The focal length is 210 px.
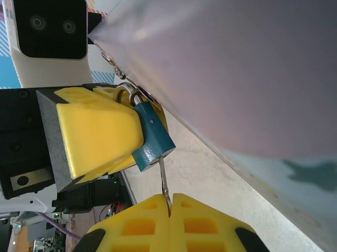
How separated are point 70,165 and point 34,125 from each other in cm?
5.6

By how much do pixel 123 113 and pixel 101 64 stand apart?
634mm

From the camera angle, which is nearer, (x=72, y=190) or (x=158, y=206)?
(x=158, y=206)

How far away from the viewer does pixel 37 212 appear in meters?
0.402

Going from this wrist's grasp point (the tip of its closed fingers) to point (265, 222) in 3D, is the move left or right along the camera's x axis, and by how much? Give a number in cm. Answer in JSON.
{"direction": "right", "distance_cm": 7.7}

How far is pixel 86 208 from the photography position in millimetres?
447

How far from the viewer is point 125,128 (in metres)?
0.087

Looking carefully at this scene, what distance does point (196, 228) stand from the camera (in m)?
0.073

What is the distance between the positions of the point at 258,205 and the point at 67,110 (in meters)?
0.161

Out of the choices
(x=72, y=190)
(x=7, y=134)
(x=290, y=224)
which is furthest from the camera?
(x=72, y=190)

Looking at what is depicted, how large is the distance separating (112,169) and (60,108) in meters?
0.050

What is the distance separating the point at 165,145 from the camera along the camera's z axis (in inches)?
3.36

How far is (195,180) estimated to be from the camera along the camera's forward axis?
0.246m

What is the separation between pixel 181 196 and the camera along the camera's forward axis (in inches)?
3.37

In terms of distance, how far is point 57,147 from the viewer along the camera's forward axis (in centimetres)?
10.0

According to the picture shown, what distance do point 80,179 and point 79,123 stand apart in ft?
0.098

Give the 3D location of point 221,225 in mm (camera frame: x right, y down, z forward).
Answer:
(17, 31, 64)

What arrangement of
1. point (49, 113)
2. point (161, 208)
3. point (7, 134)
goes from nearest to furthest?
point (161, 208) → point (49, 113) → point (7, 134)

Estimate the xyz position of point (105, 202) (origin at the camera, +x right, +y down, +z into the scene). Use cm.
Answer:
(-13.9, 17.4, 47.3)

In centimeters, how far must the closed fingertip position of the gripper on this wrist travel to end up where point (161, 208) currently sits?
1.8

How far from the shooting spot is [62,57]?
14.0 cm

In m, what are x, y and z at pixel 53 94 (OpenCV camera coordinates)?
(-0.058, -0.017, 0.106)

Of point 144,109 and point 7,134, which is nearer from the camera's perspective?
point 144,109

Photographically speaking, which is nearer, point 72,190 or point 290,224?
point 290,224

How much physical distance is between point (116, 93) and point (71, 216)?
2.667 feet

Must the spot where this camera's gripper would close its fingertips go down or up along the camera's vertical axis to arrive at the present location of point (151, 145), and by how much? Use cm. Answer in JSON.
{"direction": "up", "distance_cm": 2.7}

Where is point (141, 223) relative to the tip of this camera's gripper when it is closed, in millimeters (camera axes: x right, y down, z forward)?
(-10, -1, -20)
